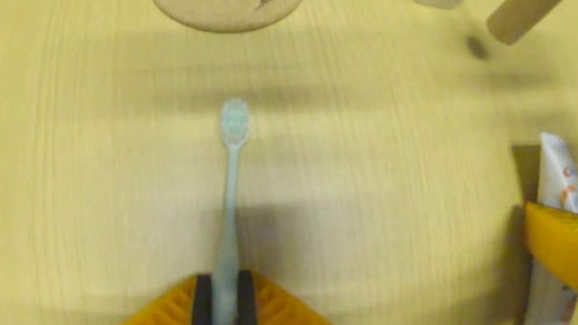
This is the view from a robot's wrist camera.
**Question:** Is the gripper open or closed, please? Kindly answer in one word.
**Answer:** Closed

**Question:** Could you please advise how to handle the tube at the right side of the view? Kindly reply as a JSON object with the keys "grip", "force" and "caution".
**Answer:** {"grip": "close the fingers across the narrow width of the tube", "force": "gentle", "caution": "avoid squeezing hard, as the tube may deform or leak"}

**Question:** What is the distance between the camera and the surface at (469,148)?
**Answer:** The surface at (469,148) sits 19.8 centimetres from the camera.

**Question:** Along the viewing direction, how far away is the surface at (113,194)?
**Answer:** The surface at (113,194) sits 15.9 centimetres from the camera.

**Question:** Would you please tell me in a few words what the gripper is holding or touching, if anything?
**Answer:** A pale toothbrush, by its handle

